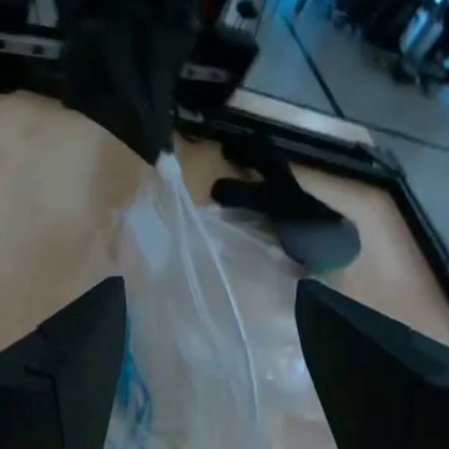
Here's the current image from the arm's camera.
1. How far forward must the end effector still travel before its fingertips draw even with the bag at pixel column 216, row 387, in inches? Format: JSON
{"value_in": 5.2}
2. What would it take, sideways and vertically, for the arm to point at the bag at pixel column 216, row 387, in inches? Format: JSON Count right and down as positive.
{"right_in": 0.9, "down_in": 5.9}
